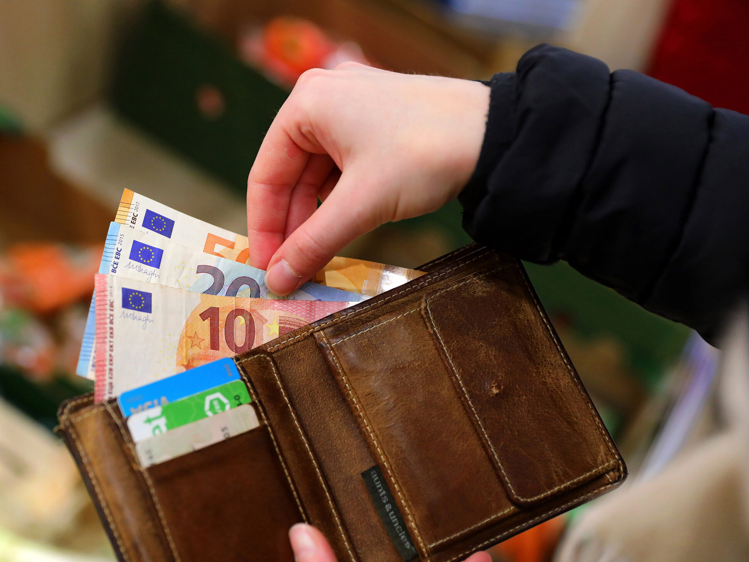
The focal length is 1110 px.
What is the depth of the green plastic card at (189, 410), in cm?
46.9
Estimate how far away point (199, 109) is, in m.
0.935
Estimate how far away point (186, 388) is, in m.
0.469
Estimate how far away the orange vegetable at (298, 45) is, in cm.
97.6
